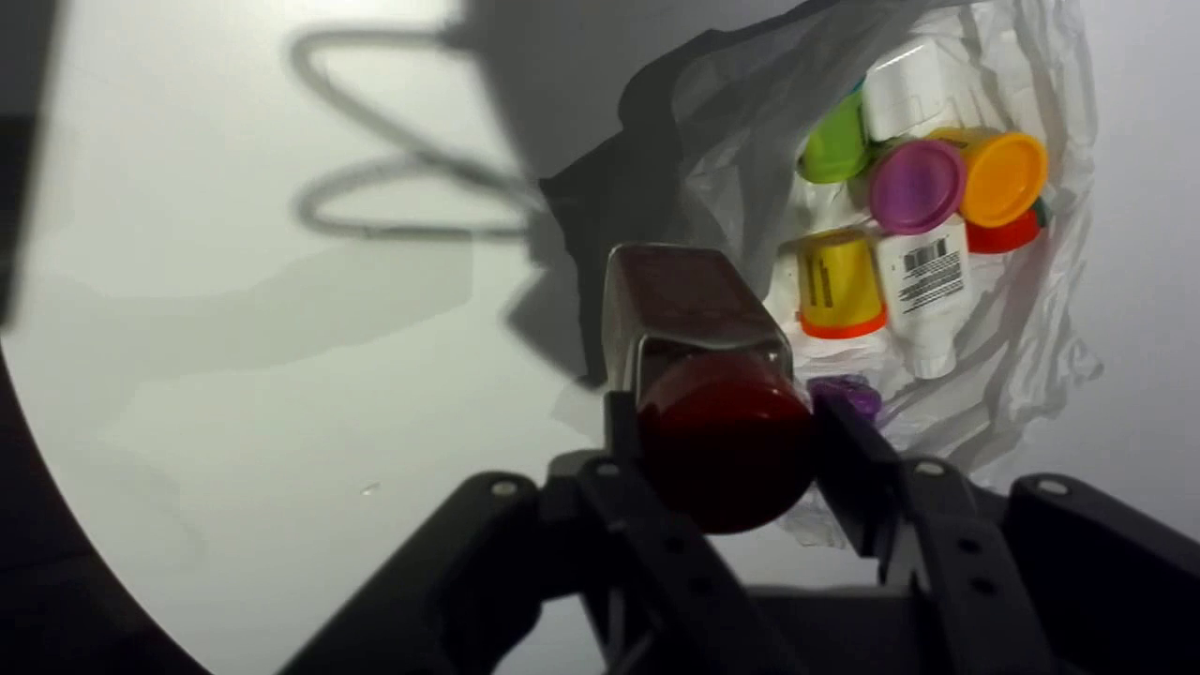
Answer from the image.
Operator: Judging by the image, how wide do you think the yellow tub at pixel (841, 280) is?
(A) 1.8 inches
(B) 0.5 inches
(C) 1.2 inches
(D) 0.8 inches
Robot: A
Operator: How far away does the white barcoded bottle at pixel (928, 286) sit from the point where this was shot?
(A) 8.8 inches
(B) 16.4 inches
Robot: B
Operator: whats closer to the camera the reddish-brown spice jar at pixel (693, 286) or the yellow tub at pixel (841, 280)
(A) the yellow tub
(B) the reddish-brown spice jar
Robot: B
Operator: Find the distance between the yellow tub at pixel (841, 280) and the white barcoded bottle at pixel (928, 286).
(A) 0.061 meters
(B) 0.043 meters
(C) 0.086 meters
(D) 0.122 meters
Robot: A
